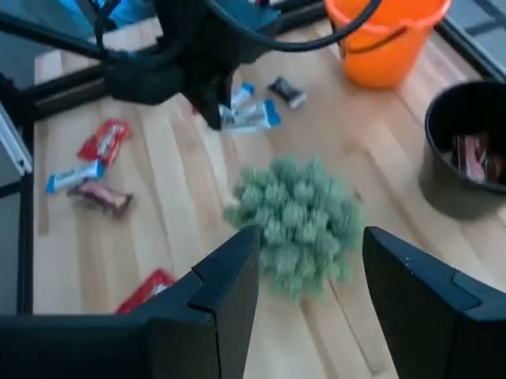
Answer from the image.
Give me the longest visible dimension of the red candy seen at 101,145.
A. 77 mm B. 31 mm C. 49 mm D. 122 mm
A.

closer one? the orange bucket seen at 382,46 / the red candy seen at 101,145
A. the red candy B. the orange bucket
B.

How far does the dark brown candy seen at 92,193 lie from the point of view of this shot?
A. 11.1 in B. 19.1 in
B.

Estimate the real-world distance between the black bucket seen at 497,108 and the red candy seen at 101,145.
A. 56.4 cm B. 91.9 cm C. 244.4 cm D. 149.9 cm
A.

